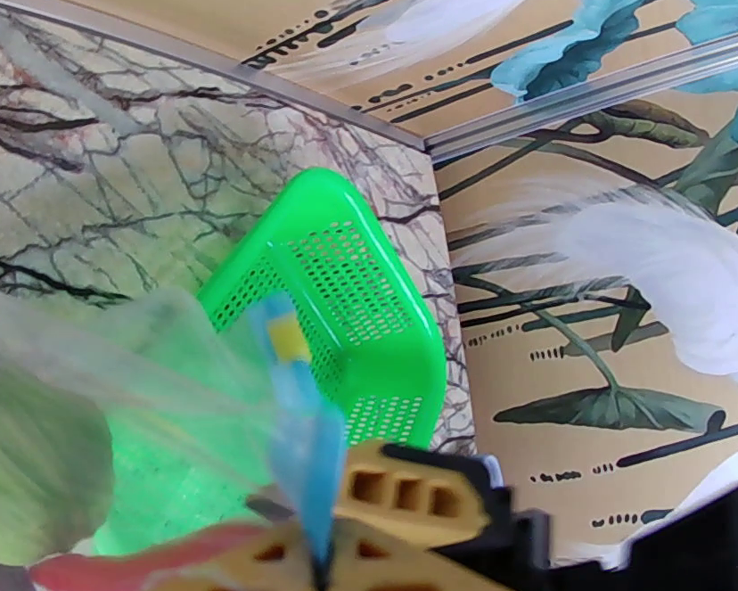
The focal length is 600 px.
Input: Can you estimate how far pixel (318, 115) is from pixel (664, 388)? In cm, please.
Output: The straight-line distance between pixel (664, 388) and pixel (318, 115) is 59.6cm.
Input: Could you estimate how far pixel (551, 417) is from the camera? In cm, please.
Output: Along the camera's viewing axis, pixel (551, 417) is 85.0cm out.
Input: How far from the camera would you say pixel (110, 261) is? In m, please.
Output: The camera is separated from pixel (110, 261) by 0.410m.
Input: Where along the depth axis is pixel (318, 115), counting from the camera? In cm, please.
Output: The distance from the camera to pixel (318, 115) is 66.8cm.
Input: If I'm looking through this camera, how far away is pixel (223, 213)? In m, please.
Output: Pixel (223, 213) has a depth from the camera of 0.517m.
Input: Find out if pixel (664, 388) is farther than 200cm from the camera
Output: no
